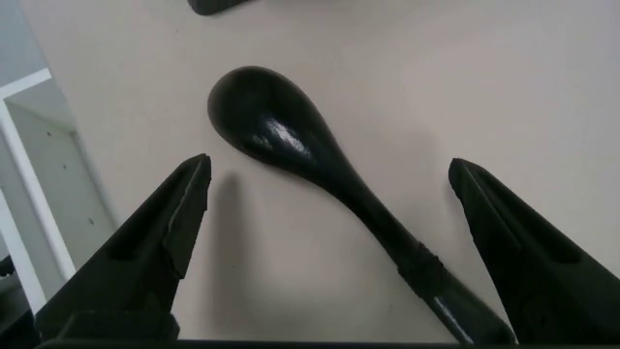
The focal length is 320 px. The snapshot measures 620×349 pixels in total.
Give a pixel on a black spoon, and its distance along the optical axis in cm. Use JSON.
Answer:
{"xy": [290, 136], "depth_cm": 13.9}

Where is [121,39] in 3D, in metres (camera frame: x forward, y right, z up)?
(0.191, -0.112, 0.080)

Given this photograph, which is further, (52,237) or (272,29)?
(52,237)

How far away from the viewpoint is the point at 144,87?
0.184 m

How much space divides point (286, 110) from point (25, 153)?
49.4cm

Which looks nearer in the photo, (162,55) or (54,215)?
(162,55)

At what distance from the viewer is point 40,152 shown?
18.70 inches

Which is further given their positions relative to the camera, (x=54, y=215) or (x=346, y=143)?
(x=54, y=215)

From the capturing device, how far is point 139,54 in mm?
189

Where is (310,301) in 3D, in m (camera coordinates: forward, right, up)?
(0.164, 0.001, -0.067)

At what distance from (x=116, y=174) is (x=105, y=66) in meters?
0.067

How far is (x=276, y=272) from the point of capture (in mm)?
166

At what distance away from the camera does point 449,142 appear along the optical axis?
15.9 cm

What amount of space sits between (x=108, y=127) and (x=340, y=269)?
15.0 cm

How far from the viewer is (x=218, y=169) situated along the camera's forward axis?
176 millimetres

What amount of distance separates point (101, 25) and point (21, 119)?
419mm

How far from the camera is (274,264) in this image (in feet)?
0.547

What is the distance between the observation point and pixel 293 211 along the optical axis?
0.573 ft
